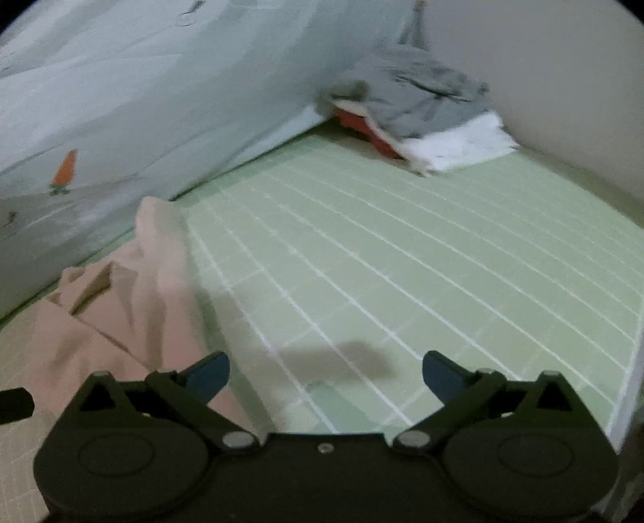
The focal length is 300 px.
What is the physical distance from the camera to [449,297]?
22.9 centimetres

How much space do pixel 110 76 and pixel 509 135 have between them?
664 mm

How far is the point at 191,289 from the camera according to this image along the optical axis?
270 millimetres

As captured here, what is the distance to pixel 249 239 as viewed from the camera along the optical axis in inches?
13.07

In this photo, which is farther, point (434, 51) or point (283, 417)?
point (434, 51)

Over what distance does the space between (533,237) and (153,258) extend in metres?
0.437

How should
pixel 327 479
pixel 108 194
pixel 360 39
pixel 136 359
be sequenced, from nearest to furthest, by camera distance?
pixel 327 479, pixel 136 359, pixel 108 194, pixel 360 39

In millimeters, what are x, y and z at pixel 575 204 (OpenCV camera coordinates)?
(347, -102, 305)

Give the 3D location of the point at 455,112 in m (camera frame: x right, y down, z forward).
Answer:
(0.199, -0.261, 0.387)

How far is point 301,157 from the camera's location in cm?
50.3

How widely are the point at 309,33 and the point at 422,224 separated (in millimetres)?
398

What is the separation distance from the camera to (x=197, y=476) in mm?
40

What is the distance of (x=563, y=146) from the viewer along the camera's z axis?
0.404 metres

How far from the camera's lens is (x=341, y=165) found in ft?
1.476

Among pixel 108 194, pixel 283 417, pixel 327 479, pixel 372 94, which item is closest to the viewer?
pixel 327 479

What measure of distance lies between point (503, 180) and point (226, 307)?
1.318ft

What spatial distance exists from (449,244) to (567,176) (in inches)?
13.22

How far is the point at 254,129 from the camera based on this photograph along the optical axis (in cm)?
47.0

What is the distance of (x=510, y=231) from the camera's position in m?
0.279

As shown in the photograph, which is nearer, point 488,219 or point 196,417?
point 196,417

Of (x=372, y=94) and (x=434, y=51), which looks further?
(x=434, y=51)

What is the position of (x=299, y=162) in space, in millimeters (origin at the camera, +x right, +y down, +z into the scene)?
(-52, -198, 485)

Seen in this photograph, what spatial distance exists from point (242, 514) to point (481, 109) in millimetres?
561
